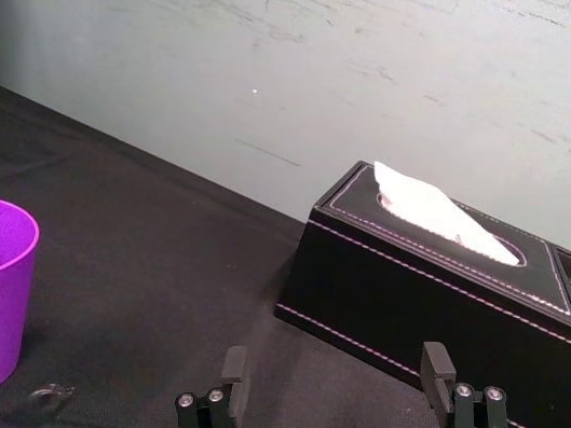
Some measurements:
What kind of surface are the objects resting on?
A dark, cloth-like surface
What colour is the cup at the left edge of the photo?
The cup is purple.
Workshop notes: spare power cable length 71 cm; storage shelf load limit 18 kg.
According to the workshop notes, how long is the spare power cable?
The spare power cable is 71 cm long.
Which has the larger depth value, point 369,114 or point 535,329?
point 369,114
What's the depth to point 256,122? I need it in cm.
70.9
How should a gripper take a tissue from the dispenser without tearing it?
Pinch it lightly and pull gently.
How far away does the black leather tissue box near 446,294 sit from the point where this was shot? I need it in cm.
25.3
Which object has the greater depth, point 120,312 or point 299,33?
point 299,33
